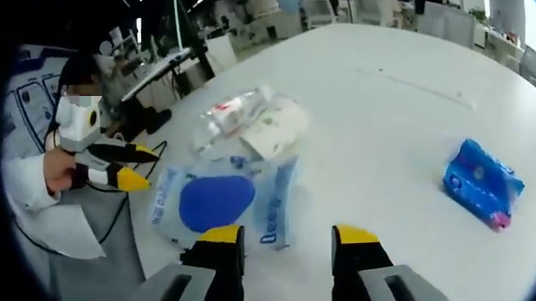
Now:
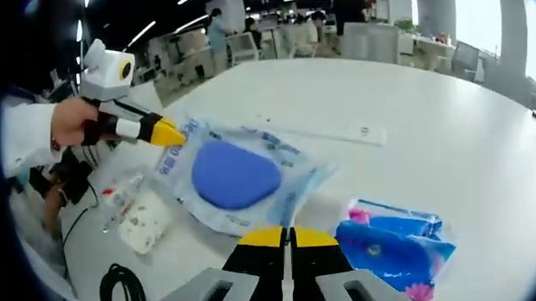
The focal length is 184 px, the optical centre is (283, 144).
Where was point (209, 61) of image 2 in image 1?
[281, 23]
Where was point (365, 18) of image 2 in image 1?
[443, 0]
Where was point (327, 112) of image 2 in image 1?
[428, 74]
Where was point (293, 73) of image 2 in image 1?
[388, 39]
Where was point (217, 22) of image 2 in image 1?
out of view
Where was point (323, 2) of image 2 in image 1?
out of view
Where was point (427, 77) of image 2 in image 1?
[499, 70]
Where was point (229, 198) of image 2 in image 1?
moved
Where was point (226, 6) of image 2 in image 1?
out of view
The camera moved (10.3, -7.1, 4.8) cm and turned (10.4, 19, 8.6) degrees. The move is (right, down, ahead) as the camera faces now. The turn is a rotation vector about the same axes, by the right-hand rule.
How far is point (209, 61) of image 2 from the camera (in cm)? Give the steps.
Same point in image 1: (281, 23)
Lens distortion: too large to triangulate
Depth by eye: about 367.7 cm
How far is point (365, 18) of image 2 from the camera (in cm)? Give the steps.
Same point in image 1: (443, 0)
Lens distortion: too large to triangulate
Depth by eye: about 175.3 cm
